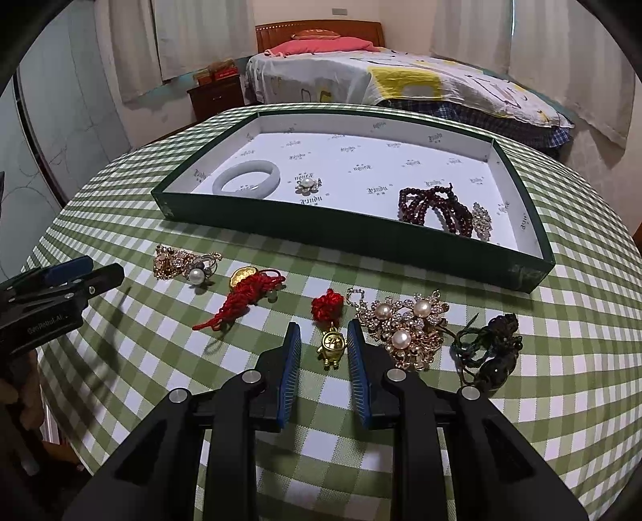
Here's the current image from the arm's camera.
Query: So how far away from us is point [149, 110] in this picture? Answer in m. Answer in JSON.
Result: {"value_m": 1.582}
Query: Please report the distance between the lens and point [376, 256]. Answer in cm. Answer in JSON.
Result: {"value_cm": 16.3}
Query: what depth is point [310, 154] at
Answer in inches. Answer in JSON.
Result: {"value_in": 10.3}
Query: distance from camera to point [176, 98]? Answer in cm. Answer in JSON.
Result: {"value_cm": 163.8}
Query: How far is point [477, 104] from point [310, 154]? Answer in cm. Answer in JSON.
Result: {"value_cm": 68.3}
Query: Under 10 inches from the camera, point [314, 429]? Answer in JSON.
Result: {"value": true}
